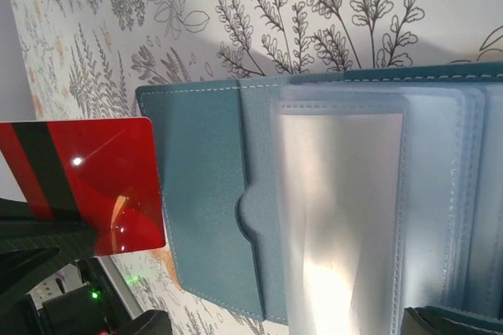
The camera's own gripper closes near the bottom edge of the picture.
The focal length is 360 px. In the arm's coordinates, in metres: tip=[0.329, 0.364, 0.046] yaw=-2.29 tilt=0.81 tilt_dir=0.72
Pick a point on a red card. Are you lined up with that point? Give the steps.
Red card: pixel (83, 161)
Where the gripper would land if it went straight down: (336, 297)
Error right in the picture ≈ -0.103 m
Error up in the picture ≈ 0.033 m
Picture right, in the arm's axes = (cos(yaw), sin(yaw)) = (cos(-2.29), sin(-2.29)) = (-0.659, -0.752)
Picture up, in the arm's axes = (-sin(yaw), cos(yaw)) = (0.752, -0.659)
Move = error right * picture right + error up * picture up = -0.103 * (-0.659, -0.752) + 0.033 * (0.752, -0.659) = (0.093, 0.056) m
Target = tip + move = (0.329, 0.364) + (0.093, 0.056) = (0.422, 0.420) m
Length of the move = sqrt(0.093^2 + 0.056^2) = 0.109 m
Lined up (within 0.02 m)? 0.109 >= 0.02, so no
